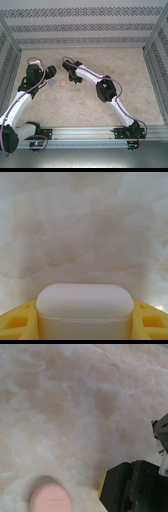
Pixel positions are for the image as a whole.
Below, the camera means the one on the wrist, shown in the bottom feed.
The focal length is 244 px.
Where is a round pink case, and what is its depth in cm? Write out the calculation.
Position in the image: (50, 504)
Opposite edges: (28, 506), (71, 506)
Apparent size = 71 - 28 = 43 px
Physical size ~ 4.9 cm
Depth = focal length * physical size / apparent size = 244 * 4.9 / 43 = 27.8 cm
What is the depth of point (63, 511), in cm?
27.9
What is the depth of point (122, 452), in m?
0.382
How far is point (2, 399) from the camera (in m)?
0.327
